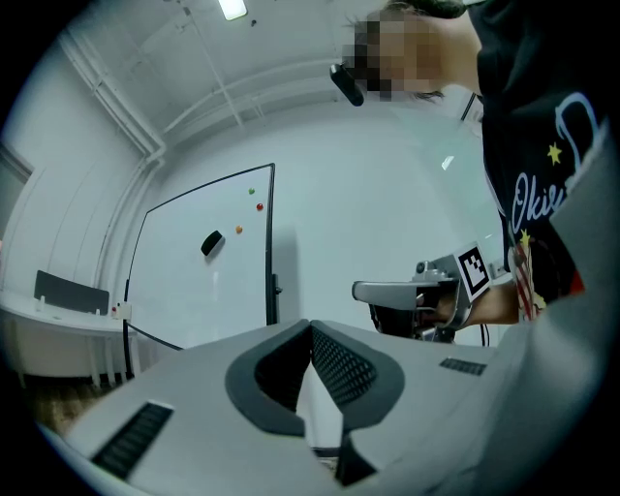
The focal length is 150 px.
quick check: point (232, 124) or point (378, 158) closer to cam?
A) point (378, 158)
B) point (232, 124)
A

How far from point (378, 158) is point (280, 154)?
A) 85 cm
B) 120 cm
A

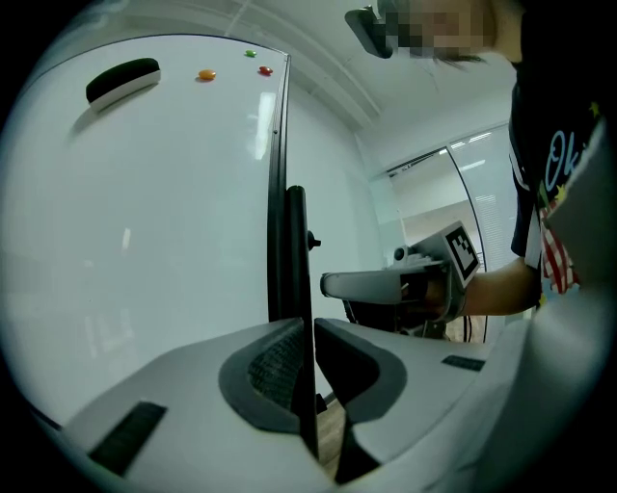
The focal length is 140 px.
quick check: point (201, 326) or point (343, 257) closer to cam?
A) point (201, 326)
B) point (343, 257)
A

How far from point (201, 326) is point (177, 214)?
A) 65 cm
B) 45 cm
B

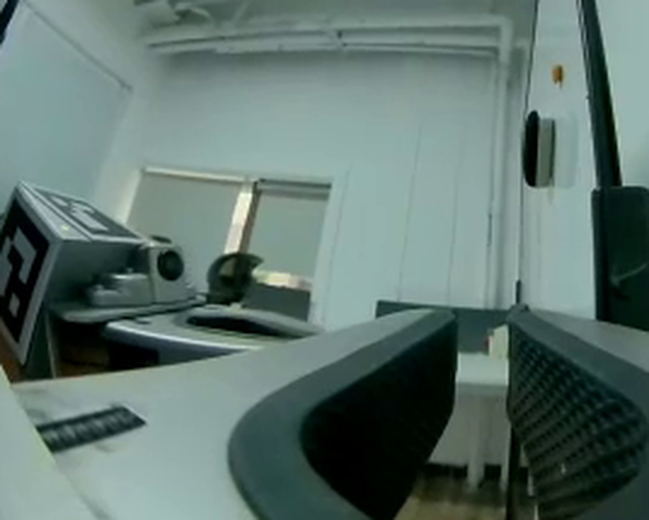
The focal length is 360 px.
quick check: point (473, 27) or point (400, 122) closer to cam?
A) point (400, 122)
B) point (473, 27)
B

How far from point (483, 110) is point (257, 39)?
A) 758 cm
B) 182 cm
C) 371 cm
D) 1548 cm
B

